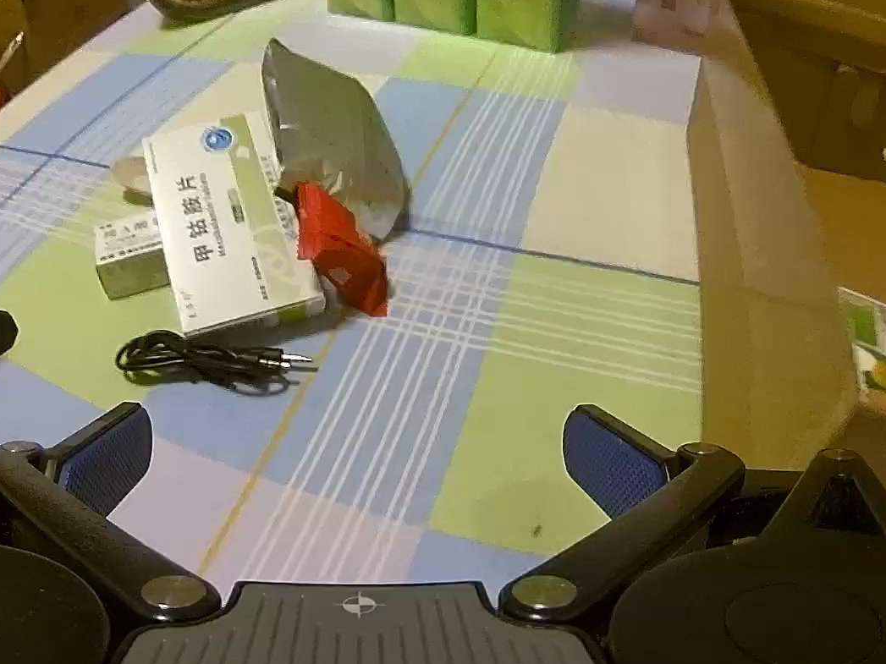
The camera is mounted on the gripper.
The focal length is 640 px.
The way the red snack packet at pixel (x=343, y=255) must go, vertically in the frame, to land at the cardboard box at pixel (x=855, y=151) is up.
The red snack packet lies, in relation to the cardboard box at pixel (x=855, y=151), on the left side of it in the image.
